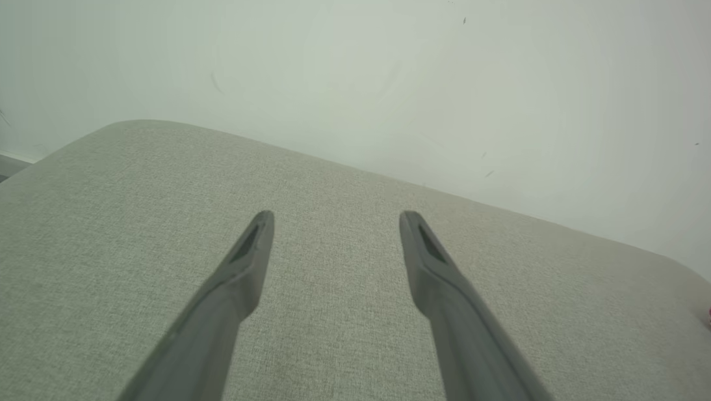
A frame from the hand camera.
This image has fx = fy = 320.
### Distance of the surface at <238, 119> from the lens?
592 millimetres

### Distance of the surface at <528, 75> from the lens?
569 millimetres

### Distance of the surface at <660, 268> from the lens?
525 millimetres

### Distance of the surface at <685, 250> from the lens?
771 millimetres

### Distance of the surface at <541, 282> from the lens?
356 millimetres

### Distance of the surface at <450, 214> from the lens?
423 millimetres

